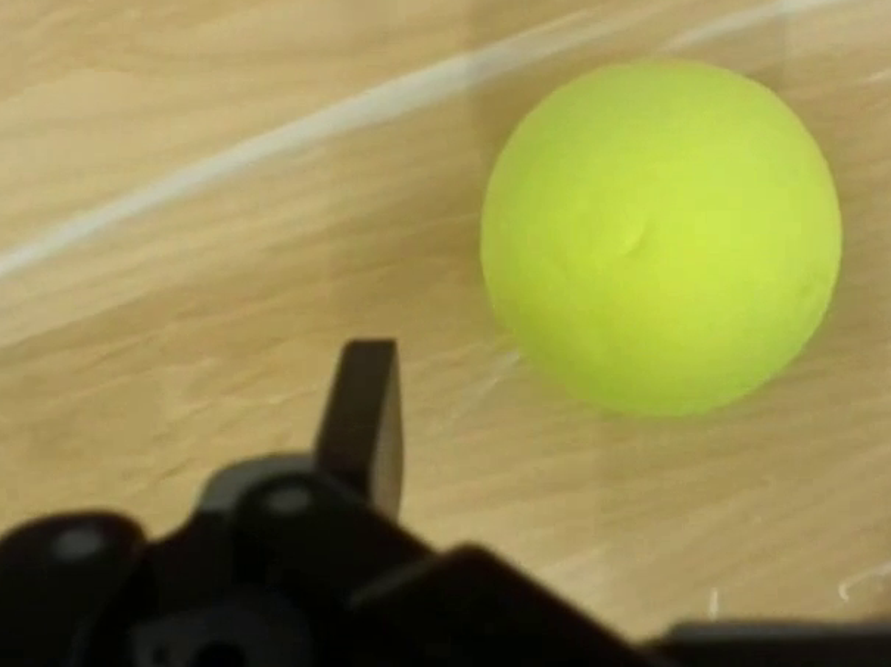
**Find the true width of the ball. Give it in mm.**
58 mm

